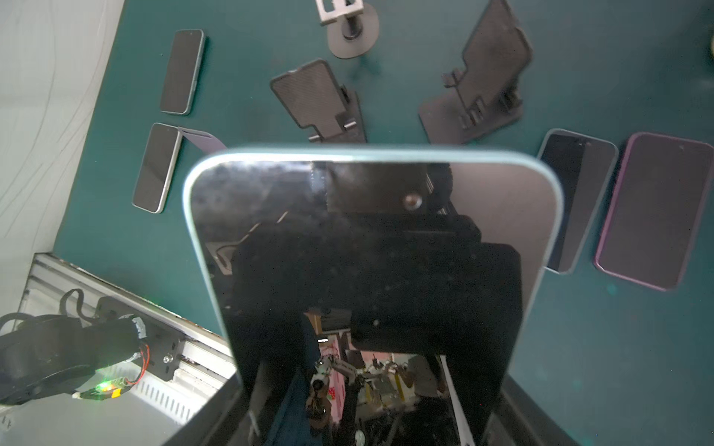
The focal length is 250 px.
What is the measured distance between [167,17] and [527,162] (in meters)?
0.719

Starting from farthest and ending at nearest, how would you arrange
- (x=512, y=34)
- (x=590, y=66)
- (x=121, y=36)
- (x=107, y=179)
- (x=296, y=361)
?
(x=121, y=36) > (x=107, y=179) > (x=590, y=66) > (x=512, y=34) > (x=296, y=361)

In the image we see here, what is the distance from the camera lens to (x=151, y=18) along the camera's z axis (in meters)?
0.508

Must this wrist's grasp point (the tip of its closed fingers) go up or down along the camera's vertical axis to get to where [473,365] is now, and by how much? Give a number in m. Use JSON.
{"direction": "up", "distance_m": 0.017}

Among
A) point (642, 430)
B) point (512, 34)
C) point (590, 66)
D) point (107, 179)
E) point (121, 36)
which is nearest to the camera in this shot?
point (512, 34)

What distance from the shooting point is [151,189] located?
0.452 m

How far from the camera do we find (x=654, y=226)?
10.20 inches

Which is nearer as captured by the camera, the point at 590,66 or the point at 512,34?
the point at 512,34

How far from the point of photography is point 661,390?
0.249 metres

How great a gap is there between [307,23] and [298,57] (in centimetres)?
5.5

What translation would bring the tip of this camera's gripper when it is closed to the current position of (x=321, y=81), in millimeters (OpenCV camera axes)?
(-51, -185, 174)

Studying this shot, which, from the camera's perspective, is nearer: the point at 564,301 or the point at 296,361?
the point at 296,361

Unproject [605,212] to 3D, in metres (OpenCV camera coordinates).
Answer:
(0.261, -0.003, 0.277)

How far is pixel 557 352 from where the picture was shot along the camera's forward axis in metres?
0.275

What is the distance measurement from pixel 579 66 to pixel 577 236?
7.58 inches

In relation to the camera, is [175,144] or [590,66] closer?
[590,66]

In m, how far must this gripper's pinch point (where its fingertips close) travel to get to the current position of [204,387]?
0.428

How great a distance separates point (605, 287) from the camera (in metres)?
0.270

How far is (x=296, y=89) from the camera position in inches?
10.74

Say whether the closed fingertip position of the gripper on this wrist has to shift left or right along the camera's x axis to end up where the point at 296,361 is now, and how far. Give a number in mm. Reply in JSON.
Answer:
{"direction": "left", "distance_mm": 18}

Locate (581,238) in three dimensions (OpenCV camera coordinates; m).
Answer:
(0.233, 0.025, 0.276)

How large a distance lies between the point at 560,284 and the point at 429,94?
271 millimetres

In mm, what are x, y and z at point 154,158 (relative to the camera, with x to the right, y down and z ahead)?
(-394, -97, 458)

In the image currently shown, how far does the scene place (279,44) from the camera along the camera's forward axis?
1.372ft

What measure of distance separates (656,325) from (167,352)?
2.093 ft

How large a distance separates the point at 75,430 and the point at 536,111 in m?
0.862

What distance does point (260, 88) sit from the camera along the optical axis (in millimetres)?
419
